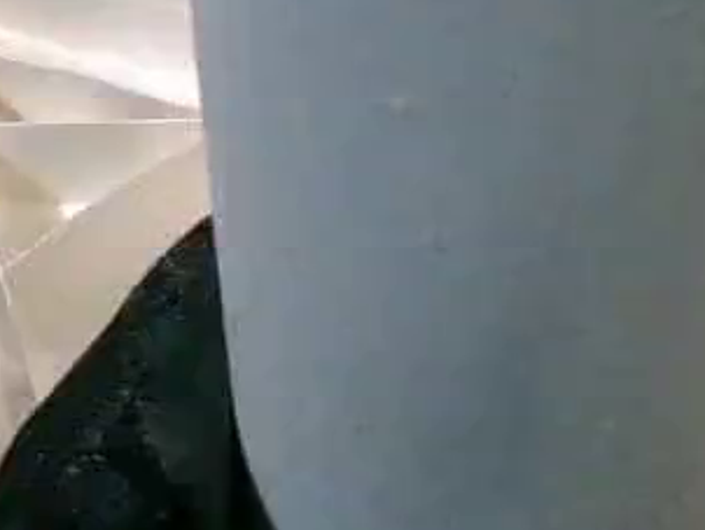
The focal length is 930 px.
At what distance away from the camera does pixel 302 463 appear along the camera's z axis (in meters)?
0.067

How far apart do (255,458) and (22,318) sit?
9.32 inches

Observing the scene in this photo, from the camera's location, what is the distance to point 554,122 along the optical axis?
4.8 centimetres

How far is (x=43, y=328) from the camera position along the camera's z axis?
0.951ft

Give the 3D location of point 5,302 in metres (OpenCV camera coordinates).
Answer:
(-0.106, 0.011, 0.288)

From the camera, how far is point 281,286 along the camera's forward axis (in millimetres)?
61

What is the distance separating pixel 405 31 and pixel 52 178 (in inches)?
13.57

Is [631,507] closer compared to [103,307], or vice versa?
[631,507]

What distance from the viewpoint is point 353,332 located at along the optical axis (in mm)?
59

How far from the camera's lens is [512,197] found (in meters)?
0.051

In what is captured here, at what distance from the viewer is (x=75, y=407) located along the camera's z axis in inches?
2.65

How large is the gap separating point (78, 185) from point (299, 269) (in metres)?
0.330

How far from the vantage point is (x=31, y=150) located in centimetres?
36.8

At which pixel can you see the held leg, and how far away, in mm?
(575, 124), 48 mm

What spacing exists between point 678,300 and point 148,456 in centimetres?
3.6

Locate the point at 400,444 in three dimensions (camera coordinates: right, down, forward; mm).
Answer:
(3, 12, 62)

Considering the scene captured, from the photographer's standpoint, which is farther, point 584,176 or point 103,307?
point 103,307
